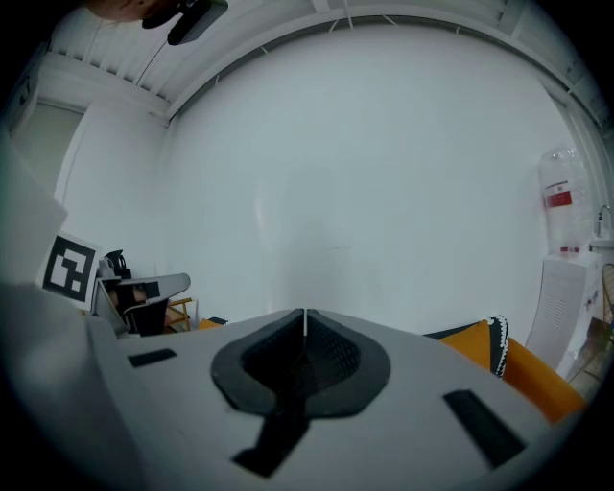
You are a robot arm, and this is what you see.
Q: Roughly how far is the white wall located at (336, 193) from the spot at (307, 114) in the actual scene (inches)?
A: about 16.3 inches
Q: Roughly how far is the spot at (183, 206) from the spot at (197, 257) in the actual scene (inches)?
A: about 15.8 inches
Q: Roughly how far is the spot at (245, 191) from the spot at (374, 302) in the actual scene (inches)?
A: about 28.7 inches
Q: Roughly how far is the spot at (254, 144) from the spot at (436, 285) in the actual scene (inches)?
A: about 38.7 inches
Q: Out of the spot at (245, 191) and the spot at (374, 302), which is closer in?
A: the spot at (374, 302)
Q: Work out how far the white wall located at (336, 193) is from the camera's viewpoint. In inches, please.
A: about 19.8 inches
